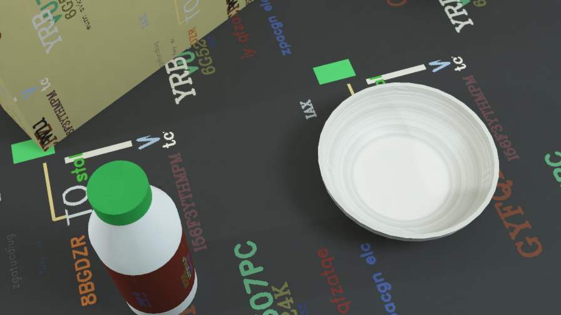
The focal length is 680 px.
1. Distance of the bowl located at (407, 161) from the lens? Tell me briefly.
501 millimeters or so.
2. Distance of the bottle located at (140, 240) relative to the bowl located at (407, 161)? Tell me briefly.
Straight line: 226 millimeters.
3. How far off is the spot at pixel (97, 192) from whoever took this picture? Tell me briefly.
334 millimeters, roughly.
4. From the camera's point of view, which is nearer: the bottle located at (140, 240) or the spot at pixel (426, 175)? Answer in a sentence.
It's the bottle located at (140, 240).
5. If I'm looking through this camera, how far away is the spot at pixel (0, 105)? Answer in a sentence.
It's 530 millimeters away.
